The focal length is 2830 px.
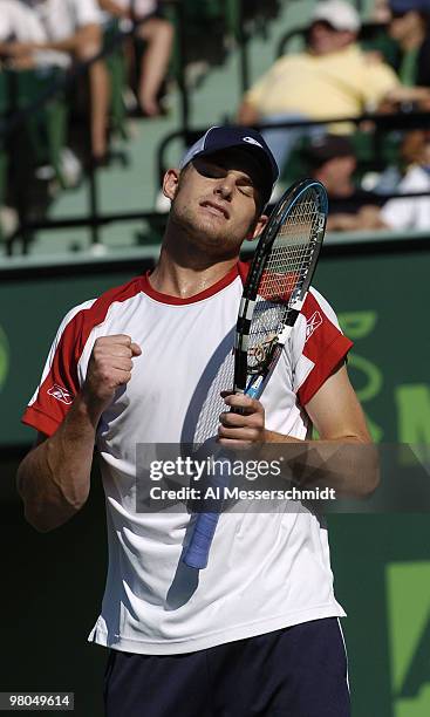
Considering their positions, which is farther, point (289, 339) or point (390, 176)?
point (390, 176)

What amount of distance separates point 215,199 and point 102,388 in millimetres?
760

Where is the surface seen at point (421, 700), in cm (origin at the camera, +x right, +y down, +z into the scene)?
(69, 115, 951)

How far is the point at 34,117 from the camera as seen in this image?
50.8 ft

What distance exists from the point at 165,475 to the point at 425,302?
3117mm

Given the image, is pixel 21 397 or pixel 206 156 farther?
pixel 21 397

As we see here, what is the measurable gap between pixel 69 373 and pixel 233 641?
0.89 meters

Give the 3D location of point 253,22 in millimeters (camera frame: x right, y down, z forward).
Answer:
(239, -2076, 17500)

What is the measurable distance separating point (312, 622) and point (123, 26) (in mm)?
10874

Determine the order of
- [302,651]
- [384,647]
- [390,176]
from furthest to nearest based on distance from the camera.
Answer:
[390,176], [384,647], [302,651]

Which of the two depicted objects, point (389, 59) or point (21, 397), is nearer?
point (21, 397)

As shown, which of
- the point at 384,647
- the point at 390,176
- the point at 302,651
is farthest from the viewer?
the point at 390,176

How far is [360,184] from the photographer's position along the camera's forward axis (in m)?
13.4

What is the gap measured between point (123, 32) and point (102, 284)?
612 centimetres

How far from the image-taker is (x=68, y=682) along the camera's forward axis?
10.5 m

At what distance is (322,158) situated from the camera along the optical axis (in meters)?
12.6

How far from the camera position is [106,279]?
1005cm

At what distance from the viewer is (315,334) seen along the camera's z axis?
22.0ft

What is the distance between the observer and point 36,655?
35.0 ft

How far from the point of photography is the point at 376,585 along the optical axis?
31.3 ft

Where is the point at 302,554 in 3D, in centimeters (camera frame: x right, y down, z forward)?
(21, 46, 665)

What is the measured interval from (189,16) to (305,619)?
37.7 feet

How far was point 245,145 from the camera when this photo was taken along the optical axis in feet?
22.6
